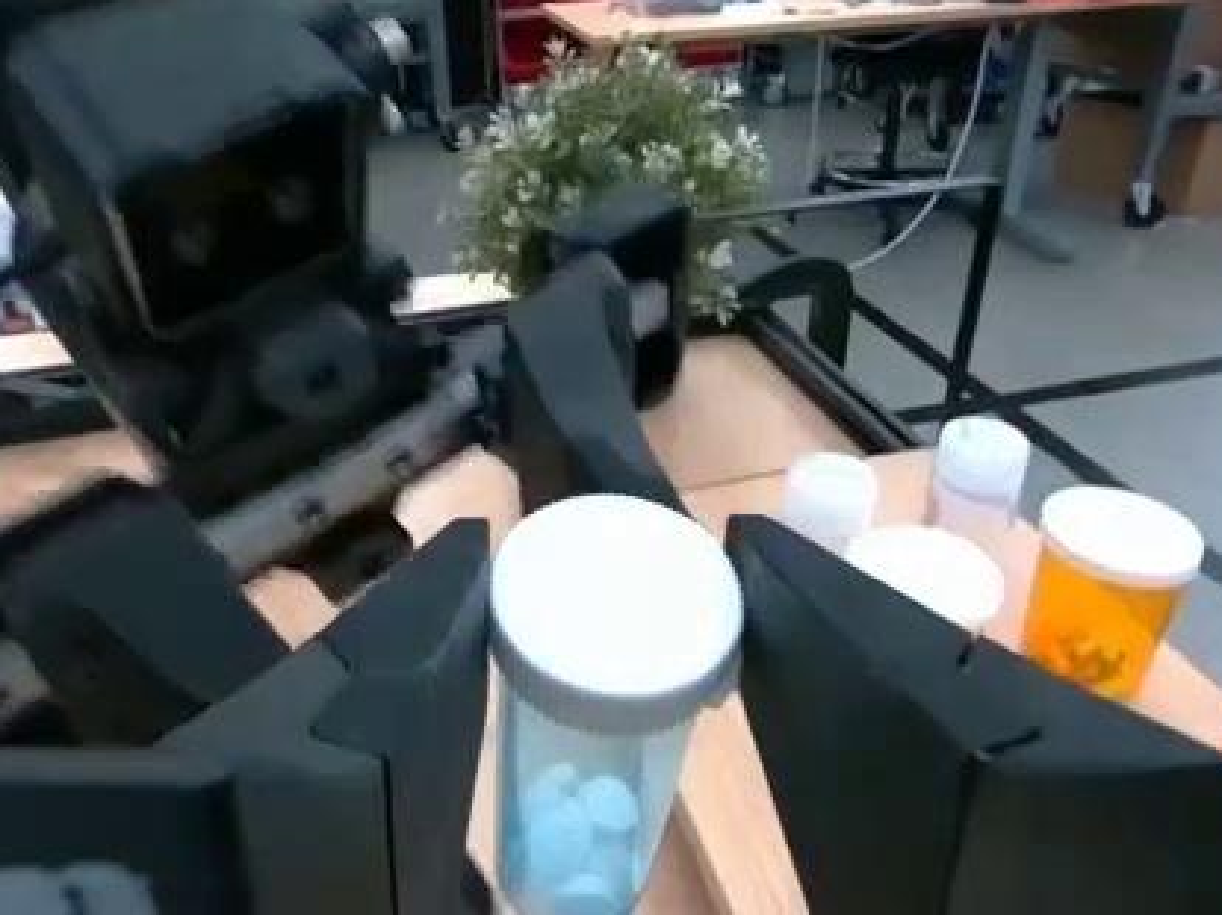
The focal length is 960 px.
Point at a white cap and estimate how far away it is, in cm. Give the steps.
Location: (615, 600)
Endpoints: (616, 497), (616, 733)
Span in the image = 733 - 497 = 236 px
Real span ≈ 2.6 cm
Distance from the camera = focal length · real span / span in the image = 960 · 2.6 / 236 = 10.6 cm
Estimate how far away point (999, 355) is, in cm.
232.3
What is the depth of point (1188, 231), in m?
2.939
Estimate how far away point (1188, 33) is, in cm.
268.0
